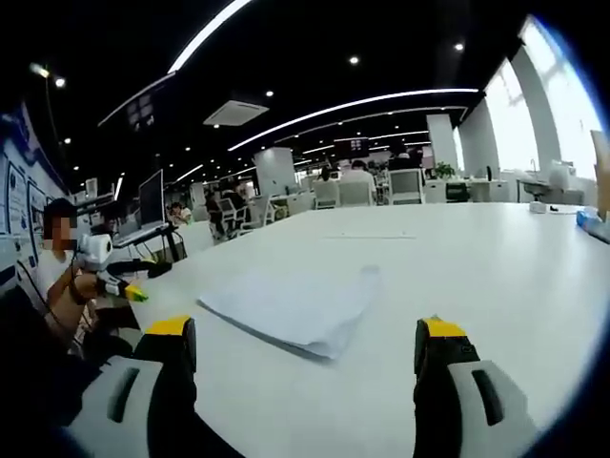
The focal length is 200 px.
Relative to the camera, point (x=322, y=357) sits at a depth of eight inches.
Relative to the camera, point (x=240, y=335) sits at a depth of ten inches.
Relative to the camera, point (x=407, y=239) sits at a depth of twenty inches.
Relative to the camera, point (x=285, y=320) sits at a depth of ten inches.
